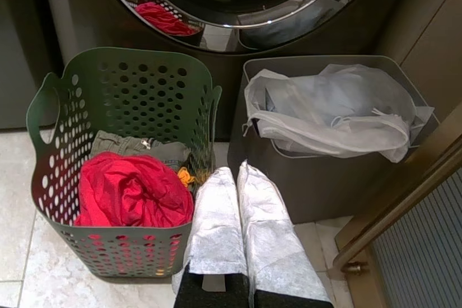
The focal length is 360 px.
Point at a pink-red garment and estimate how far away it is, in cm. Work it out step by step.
Pixel: (135, 194)
Endpoints: (78, 189), (187, 190)
Size in the image = sqrt((187 - 78)^2 + (190 - 189)^2) = 109 px
Real size ≈ 21.4 cm
Depth = focal length * real size / size in the image = 360 * 21.4 / 109 = 70.7 cm
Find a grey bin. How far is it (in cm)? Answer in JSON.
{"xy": [325, 183], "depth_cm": 73.5}
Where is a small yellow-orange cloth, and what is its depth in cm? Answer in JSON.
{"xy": [183, 173], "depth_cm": 79.2}
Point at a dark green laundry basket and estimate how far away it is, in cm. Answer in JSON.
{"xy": [138, 93], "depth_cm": 78.1}
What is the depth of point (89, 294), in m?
0.738
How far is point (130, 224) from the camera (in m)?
0.688
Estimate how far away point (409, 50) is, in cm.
77.9
